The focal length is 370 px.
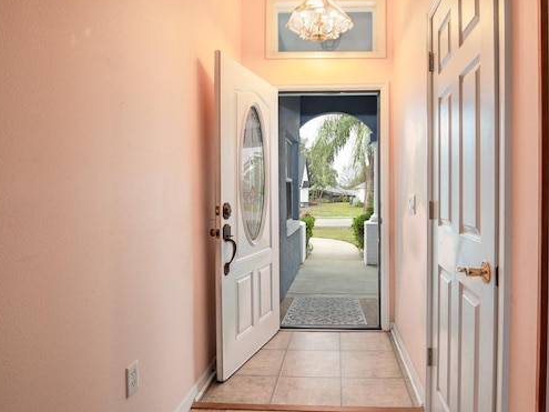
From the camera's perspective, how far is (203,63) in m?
2.31

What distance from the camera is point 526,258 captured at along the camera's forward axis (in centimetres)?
90

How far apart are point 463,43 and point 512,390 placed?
1.16 meters

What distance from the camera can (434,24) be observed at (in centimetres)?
176

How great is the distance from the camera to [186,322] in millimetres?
2073

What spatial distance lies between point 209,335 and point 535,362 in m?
1.93

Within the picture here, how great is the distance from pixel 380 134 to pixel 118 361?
2.44m

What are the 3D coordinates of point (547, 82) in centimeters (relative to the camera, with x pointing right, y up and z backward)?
(59, 26, -76)

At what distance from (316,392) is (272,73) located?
7.80ft

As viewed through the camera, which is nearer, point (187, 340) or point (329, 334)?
point (187, 340)

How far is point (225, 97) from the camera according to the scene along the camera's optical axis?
228cm

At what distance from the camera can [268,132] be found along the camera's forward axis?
2.92m

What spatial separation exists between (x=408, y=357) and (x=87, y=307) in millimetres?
1944

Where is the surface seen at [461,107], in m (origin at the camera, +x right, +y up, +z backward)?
(0.70, 0.37, -1.34)

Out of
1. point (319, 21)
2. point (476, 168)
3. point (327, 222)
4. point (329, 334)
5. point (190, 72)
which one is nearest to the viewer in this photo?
point (476, 168)

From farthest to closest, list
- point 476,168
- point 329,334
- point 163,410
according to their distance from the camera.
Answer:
1. point 329,334
2. point 163,410
3. point 476,168

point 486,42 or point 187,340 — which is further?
point 187,340

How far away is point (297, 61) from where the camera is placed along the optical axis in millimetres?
3074

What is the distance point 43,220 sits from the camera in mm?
1083

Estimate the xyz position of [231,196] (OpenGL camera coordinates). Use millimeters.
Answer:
(-262, 62, -2352)

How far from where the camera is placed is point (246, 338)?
102 inches

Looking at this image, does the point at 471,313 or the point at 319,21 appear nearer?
the point at 471,313

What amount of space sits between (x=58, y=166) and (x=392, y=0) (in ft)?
9.57
